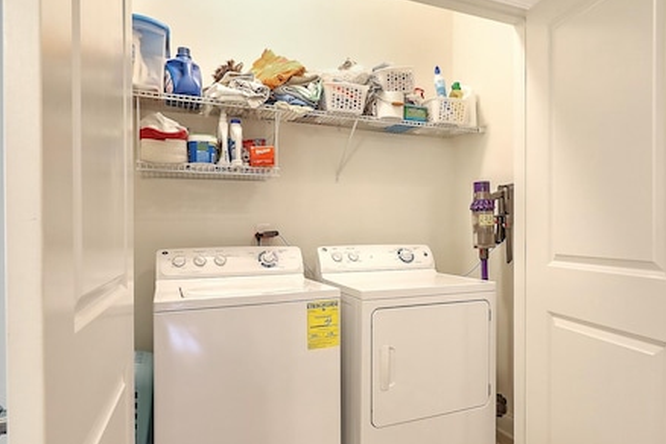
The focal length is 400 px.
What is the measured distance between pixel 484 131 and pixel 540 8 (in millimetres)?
837

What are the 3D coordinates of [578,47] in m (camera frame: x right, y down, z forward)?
(0.90, -0.63, 1.40)

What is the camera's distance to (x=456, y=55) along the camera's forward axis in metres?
2.65

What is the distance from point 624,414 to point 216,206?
1931mm

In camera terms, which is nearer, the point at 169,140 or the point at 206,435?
the point at 206,435

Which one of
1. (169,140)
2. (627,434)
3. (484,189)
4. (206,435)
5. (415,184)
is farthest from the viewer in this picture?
(415,184)

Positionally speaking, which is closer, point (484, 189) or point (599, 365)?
point (599, 365)

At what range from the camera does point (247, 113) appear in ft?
6.55

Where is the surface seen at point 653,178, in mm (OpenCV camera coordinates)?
(955, -128, 1118)

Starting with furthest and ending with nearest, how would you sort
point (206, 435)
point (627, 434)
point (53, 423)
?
point (206, 435)
point (627, 434)
point (53, 423)

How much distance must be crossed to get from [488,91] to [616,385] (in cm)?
172

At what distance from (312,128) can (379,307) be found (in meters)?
1.17

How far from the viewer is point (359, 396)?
1617 millimetres

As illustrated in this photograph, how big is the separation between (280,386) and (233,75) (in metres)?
1.37

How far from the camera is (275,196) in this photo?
2.23 metres

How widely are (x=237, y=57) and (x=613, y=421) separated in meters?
2.33

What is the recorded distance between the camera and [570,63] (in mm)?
1431

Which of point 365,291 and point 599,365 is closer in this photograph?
point 599,365

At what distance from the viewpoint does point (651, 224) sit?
112 cm

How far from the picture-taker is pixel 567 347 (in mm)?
1408

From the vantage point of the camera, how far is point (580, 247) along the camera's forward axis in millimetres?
1367

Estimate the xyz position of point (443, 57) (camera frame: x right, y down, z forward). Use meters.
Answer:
(0.76, -1.12, 2.68)

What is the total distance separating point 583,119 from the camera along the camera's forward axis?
1360 mm
